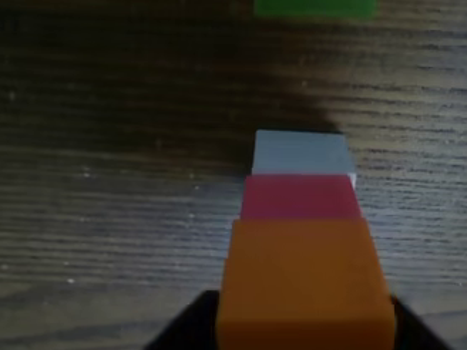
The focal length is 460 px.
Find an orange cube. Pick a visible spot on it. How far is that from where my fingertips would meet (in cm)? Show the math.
Where the fingertips would meet: at (295, 321), depth: about 9.7 cm
Orange cube: at (305, 309), depth: about 6.9 cm
Ahead = object depth - fingertip depth = 6.9 - 9.7 = -2.8 cm
Right of the fingertips: about 0.1 cm
Down from the fingertips: about -1.2 cm
Distance = sqrt(ahead^2 + right^2 + down^2) = sqrt((-2.8)^2 + 0.1^2 + (-1.2)^2) = 3.0 cm
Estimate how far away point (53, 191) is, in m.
0.140
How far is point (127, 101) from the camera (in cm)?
13.0
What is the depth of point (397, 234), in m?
0.152
